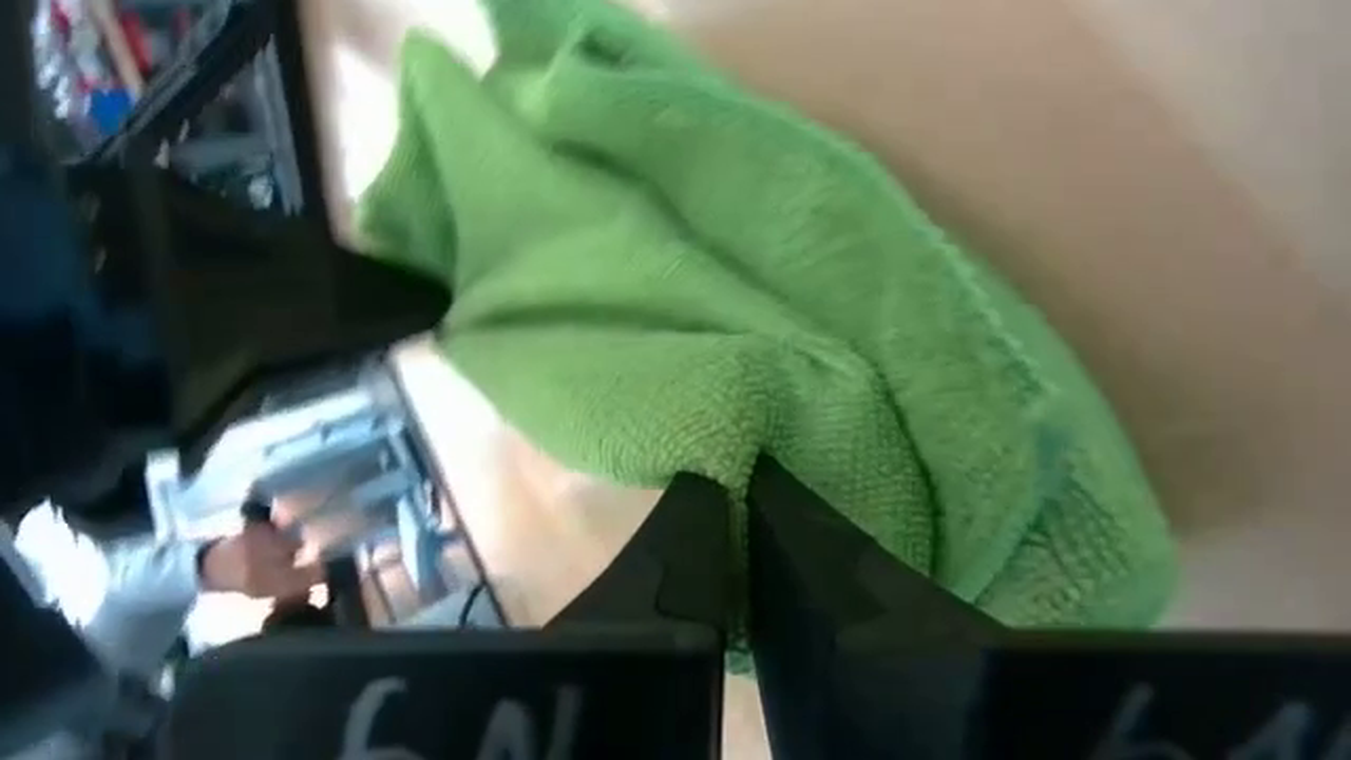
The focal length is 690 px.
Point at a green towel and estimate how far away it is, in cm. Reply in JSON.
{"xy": [725, 307], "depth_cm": 10.8}
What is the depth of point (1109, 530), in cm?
8.7
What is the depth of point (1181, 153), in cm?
6.9
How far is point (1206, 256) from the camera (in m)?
0.070
